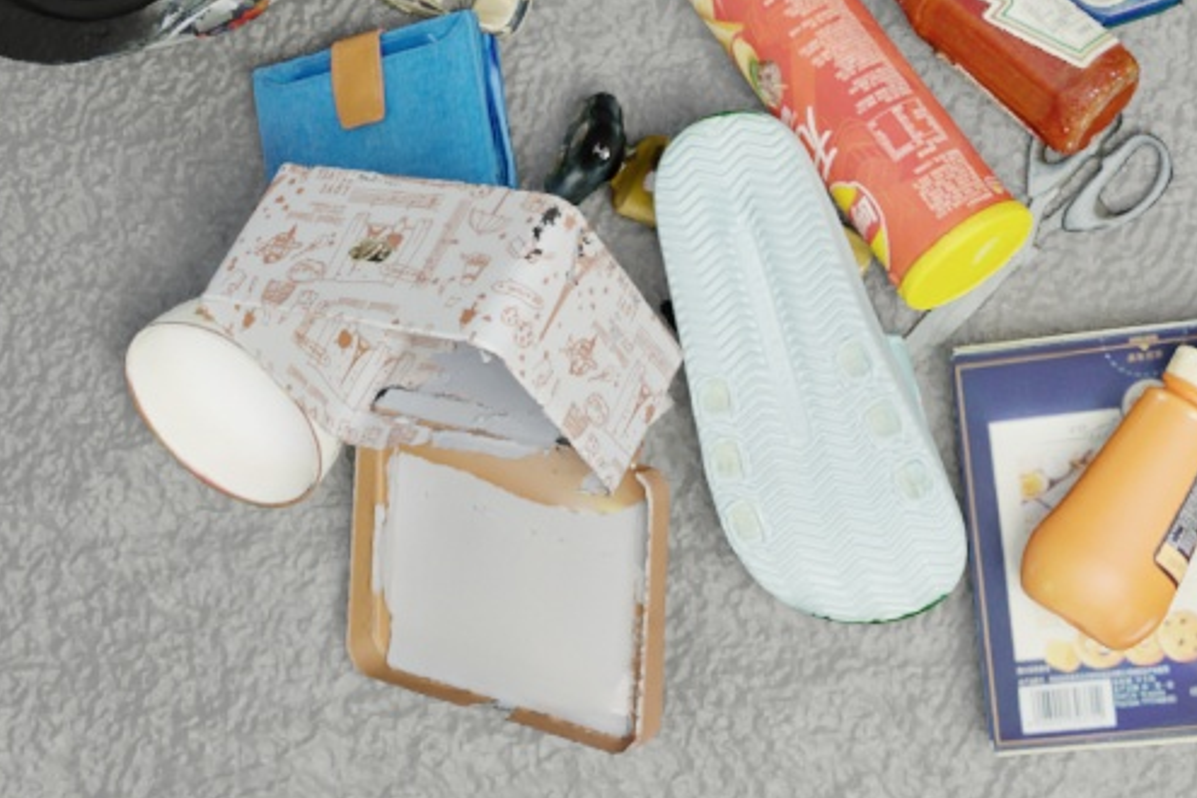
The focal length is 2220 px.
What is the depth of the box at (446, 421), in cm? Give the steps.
Edges: (428, 179), (431, 695)
True size ≈ 23.4 cm
Size in pixels = √((431 − 428)² + (695 − 179)²) = 516 px
Distance = focal length × true size / size in pixels = 2220 × 23.4 / 516 = 100.7 cm
